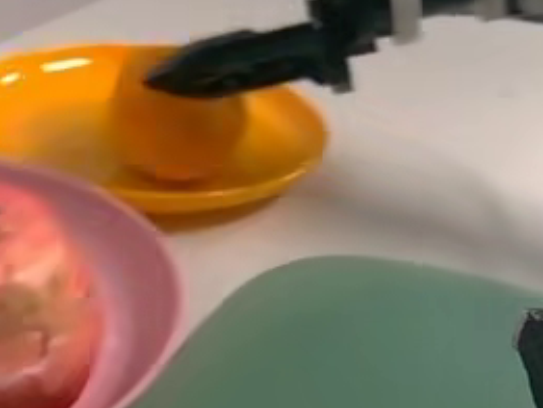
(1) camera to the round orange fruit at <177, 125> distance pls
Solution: 391 mm
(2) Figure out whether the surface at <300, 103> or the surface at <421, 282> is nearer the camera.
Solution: the surface at <421, 282>
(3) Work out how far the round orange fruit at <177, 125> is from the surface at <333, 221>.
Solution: 86 mm
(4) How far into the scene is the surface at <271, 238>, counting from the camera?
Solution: 372 mm
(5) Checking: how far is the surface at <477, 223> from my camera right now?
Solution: 404 mm
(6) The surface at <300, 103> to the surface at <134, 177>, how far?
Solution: 108 mm
